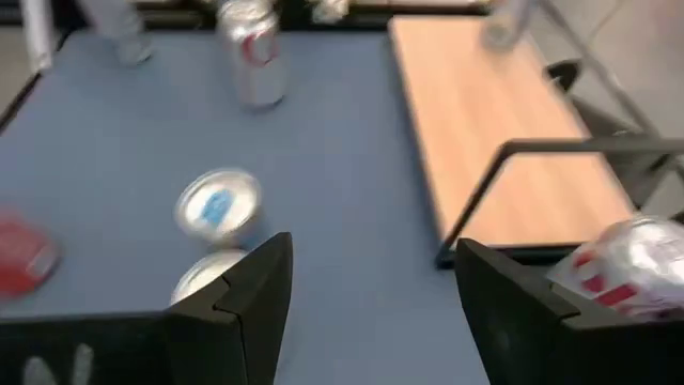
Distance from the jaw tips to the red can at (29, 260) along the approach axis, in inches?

Approx. 6.5 in

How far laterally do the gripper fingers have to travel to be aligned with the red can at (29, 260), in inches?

11.5 in to the left

